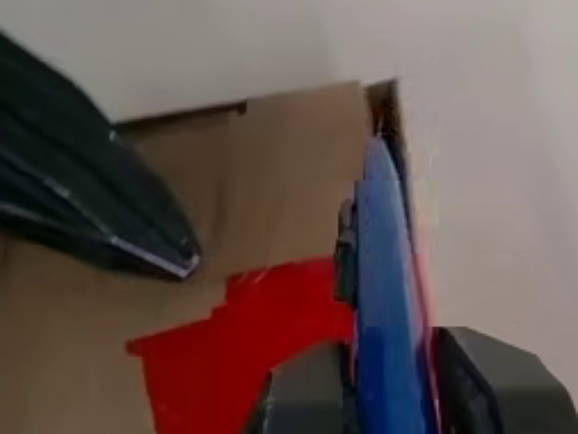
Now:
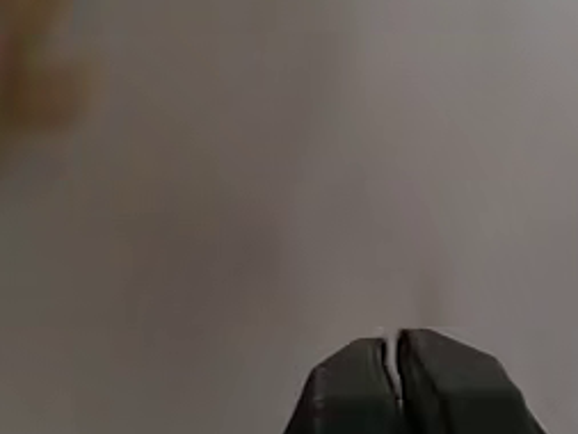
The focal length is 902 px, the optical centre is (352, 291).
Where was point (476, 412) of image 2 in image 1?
on the gripper
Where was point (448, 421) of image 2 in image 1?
on the gripper
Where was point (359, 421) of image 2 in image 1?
on the gripper
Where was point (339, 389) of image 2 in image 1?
on the gripper
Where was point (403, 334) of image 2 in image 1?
on the gripper
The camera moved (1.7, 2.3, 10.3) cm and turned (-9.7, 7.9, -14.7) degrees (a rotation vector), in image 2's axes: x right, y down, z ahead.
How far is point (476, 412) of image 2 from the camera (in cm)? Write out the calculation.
In image 1: it moves with the camera, so can't triangulate
Estimated depth ≈ 7.1 cm
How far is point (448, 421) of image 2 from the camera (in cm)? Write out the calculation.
In image 1: it moves with the camera, so can't triangulate
Estimated depth ≈ 7.0 cm
